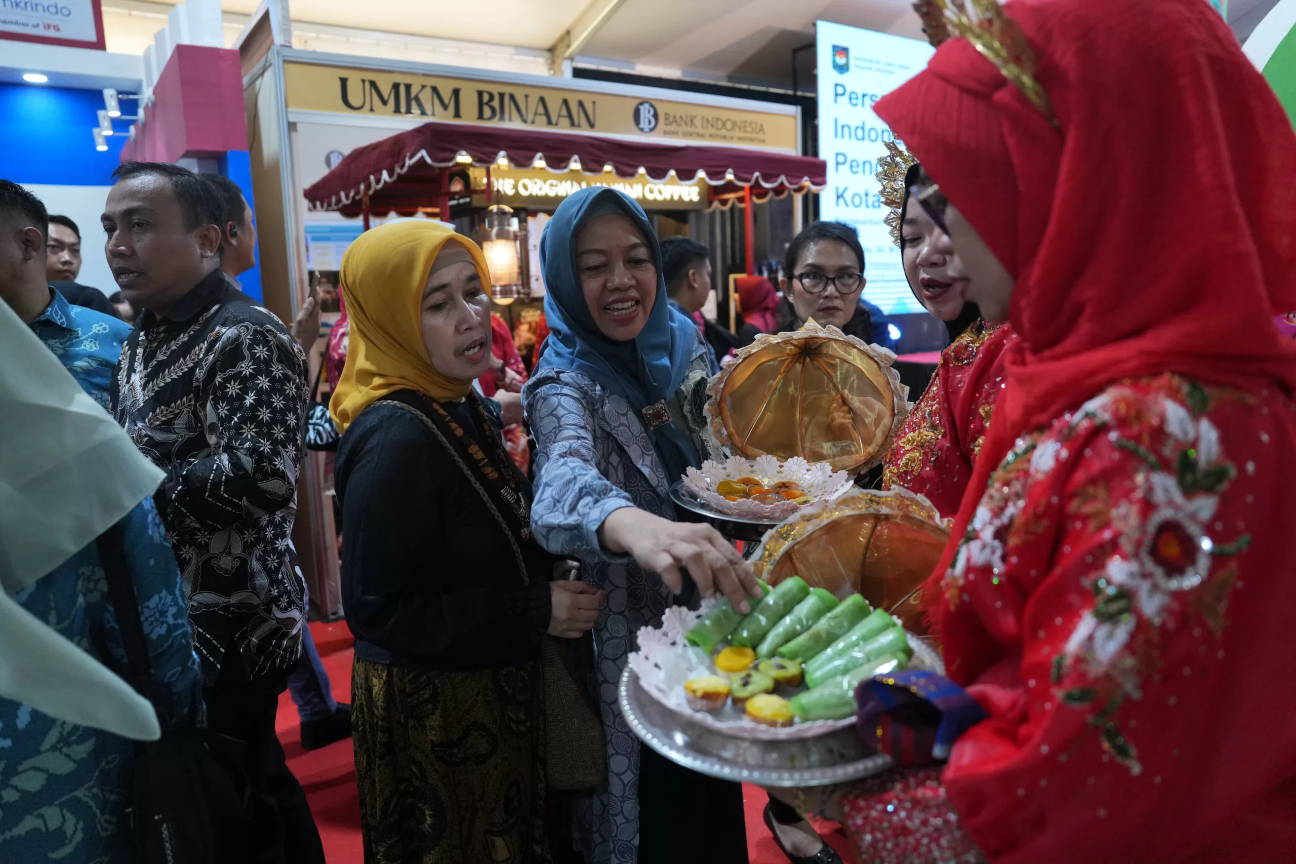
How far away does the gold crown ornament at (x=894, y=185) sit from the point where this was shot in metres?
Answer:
approximately 1.80 m
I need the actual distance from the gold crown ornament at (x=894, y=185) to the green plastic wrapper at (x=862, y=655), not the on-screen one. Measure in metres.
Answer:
approximately 0.95 m
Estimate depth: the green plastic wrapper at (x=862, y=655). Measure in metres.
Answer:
approximately 1.15 m
